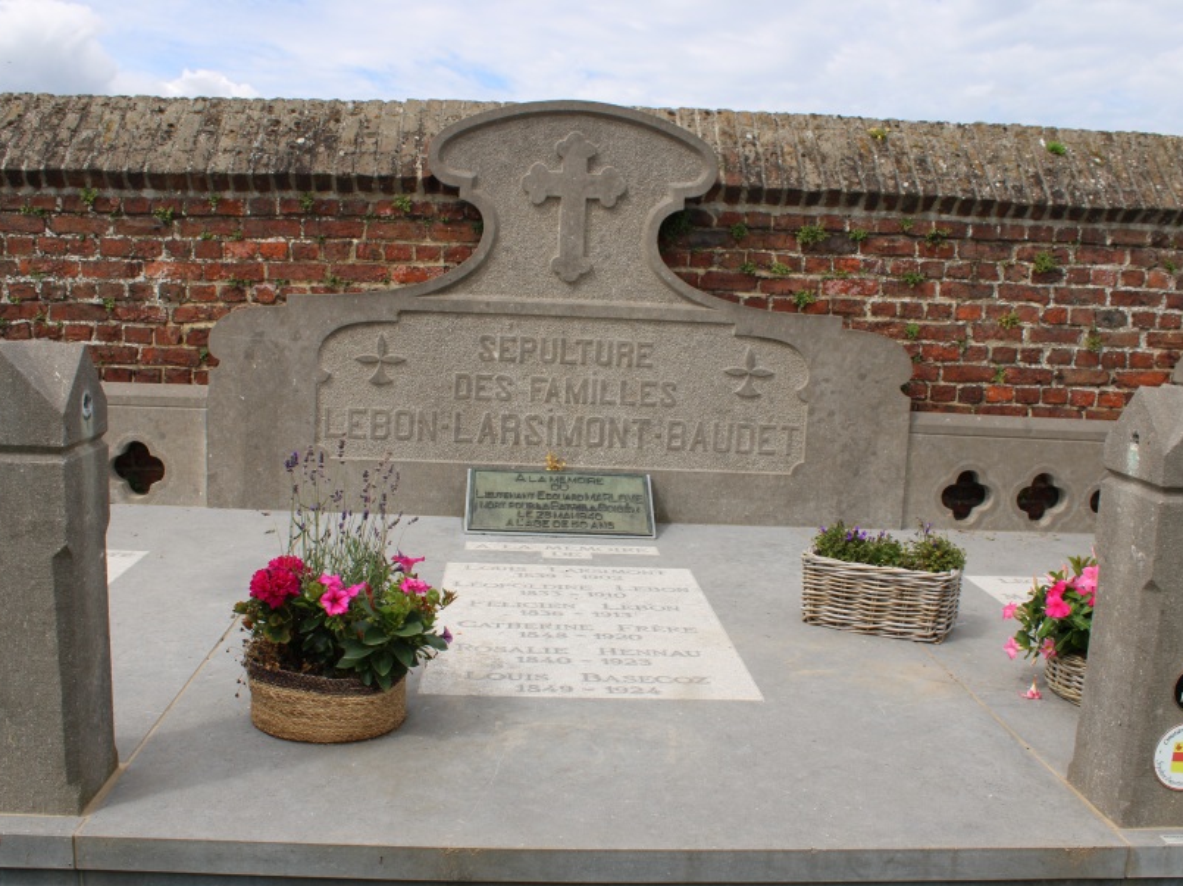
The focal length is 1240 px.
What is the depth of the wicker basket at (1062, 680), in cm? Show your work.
Edge pixels: (1073, 655), (1074, 705)
Actual span ≈ 18.6 cm
Apparent span = √((1074 − 1073)² + (705 − 655)²) = 50 px
Depth = focal length × actual span ÷ apparent span = 1240 × 18.6 ÷ 50 = 461.3 cm
